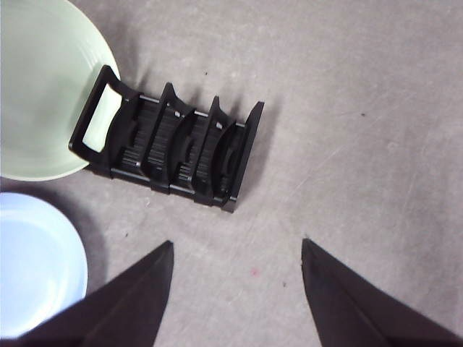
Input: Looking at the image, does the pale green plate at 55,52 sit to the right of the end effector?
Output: No
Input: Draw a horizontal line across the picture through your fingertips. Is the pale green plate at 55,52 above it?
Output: Yes.
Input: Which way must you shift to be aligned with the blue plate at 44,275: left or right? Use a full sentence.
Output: With the gripper as reference, the blue plate at 44,275 sits to the left.
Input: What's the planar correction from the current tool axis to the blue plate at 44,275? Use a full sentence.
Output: The sideways and vertical offset from the gripper's axis to the blue plate at 44,275 is 21.5 centimetres left and 16.6 centimetres down.
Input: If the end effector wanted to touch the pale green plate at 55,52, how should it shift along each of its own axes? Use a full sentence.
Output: In the tool frame, the offset from the fingertips to the pale green plate at 55,52 is 20.7 centimetres left, 6.5 centimetres up and 29.3 centimetres forward.
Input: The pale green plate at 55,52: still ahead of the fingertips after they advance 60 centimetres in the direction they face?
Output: No
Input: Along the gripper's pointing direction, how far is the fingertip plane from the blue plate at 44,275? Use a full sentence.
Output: Along the gripper's pointing direction, the blue plate at 44,275 lies ahead of the fingertips by 19.5 centimetres.
